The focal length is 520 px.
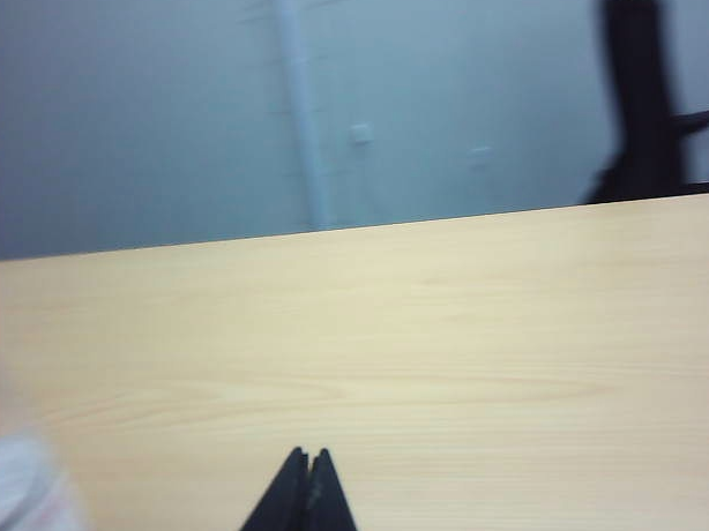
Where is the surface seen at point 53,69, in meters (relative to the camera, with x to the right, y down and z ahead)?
(-1.137, -0.740, 2.012)

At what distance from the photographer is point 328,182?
78.55 inches

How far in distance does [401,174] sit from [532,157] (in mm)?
457

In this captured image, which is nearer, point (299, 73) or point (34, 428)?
point (34, 428)

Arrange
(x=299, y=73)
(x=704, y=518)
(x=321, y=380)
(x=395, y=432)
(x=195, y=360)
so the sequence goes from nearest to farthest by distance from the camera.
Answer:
(x=704, y=518) < (x=395, y=432) < (x=321, y=380) < (x=195, y=360) < (x=299, y=73)

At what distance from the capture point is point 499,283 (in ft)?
1.75

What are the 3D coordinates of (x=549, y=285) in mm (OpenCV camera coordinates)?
(191, 20, 513)

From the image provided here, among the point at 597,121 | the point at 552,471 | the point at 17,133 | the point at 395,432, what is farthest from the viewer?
the point at 17,133

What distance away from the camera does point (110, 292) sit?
70.2 centimetres

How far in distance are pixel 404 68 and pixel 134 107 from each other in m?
1.03

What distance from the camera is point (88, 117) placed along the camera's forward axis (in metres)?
2.07

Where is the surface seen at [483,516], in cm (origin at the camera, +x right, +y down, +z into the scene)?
(7.1, 13.9, 29.1)

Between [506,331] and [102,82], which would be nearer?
[506,331]

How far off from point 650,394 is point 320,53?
168.9 centimetres

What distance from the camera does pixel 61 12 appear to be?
1910 mm

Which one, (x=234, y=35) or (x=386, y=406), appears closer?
(x=386, y=406)

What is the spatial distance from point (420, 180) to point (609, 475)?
1.67 meters

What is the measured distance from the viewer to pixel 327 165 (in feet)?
6.45

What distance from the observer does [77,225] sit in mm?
2285

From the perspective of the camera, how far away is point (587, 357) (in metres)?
0.40

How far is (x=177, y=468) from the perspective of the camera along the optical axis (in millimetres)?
371

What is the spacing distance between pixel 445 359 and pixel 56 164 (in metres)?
2.23

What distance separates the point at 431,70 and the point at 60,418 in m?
1.59
